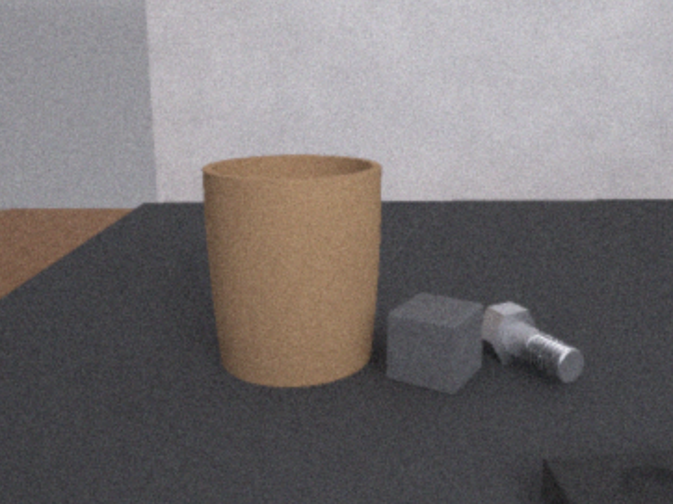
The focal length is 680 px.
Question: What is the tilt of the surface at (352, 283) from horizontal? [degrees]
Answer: 87 degrees

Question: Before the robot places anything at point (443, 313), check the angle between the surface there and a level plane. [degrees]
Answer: 1 degree

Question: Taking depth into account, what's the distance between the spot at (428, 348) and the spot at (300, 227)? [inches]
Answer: 3.0 in

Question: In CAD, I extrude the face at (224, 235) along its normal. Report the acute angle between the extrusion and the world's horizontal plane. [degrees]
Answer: 2 degrees

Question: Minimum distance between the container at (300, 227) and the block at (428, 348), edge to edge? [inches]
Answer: 0.5 in

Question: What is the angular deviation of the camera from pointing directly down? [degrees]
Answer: 75 degrees

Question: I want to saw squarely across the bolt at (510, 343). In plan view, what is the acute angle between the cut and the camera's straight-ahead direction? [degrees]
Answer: 64 degrees

